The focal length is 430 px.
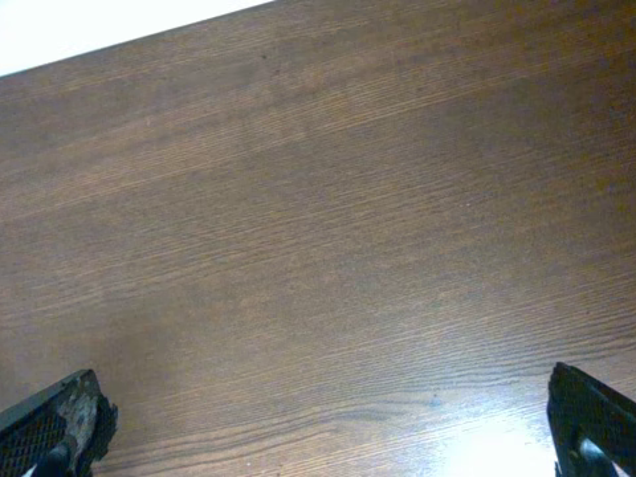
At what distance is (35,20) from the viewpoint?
0.39m

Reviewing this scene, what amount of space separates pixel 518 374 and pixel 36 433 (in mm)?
412

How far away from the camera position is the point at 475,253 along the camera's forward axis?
40.7 cm

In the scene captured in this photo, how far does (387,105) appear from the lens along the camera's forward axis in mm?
421

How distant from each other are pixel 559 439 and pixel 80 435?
0.305ft

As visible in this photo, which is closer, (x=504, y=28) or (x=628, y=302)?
(x=628, y=302)

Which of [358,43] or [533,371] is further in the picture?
[358,43]

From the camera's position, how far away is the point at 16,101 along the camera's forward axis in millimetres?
426

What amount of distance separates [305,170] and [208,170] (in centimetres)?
9.4

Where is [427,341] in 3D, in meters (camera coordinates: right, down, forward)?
(0.101, 0.095, 0.400)

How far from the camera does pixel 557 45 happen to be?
1.397 feet

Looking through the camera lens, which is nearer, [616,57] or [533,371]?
[533,371]

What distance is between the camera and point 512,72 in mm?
423

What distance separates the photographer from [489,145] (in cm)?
41.7

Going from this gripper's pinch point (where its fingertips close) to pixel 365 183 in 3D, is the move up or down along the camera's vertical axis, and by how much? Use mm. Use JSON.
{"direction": "up", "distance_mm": 87}

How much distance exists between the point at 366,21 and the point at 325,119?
0.361 feet

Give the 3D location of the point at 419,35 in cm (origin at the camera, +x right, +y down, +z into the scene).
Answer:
(10.1, -20.3, 42.8)

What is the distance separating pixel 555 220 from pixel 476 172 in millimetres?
87

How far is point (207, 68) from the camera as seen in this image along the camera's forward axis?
42.7 centimetres

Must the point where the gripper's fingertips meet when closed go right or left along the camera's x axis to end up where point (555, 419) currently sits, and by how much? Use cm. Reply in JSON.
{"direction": "right", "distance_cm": 5.1}

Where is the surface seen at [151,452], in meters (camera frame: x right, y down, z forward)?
(-0.154, 0.198, 0.393)

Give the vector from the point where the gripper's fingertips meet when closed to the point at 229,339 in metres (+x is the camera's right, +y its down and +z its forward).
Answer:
(-0.081, 0.061, 0.307)

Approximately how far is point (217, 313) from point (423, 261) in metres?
0.20

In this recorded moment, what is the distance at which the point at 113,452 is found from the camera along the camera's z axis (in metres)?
0.39

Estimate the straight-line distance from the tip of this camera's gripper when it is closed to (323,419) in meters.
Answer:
0.33
